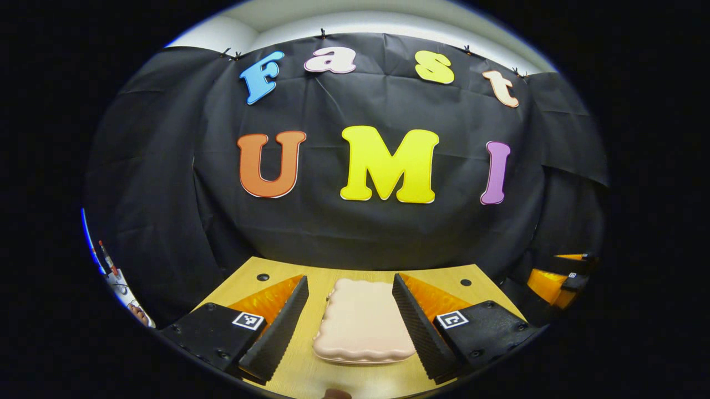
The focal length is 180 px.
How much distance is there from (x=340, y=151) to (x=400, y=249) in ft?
1.498

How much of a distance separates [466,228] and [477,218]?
0.221 feet

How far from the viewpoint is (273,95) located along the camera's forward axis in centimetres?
53.6

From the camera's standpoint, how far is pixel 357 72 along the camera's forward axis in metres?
0.501

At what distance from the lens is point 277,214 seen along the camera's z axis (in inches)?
24.28

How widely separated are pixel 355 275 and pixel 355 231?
212 millimetres

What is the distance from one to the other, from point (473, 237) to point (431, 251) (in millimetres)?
202

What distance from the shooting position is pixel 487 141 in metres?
0.499

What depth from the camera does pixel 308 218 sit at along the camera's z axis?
613 millimetres

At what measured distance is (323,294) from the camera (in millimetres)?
504

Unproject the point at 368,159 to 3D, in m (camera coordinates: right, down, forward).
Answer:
(0.047, -0.156, 0.563)

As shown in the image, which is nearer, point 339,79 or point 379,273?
point 339,79

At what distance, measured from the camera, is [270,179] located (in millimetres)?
595

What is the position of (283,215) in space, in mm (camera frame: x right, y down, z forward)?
(-263, 58, 616)

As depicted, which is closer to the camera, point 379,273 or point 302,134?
point 302,134

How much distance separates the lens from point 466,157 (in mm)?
523

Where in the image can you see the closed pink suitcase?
(361,325)
